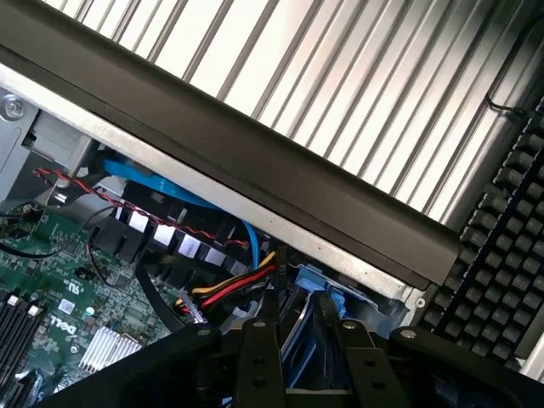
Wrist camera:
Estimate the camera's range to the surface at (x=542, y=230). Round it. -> 32 cm
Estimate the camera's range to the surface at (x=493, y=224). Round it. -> 32 cm
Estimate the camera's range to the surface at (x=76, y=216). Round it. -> 33 cm
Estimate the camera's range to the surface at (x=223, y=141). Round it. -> 17 cm
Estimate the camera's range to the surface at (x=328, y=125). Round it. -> 35 cm
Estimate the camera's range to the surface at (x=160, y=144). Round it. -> 17 cm
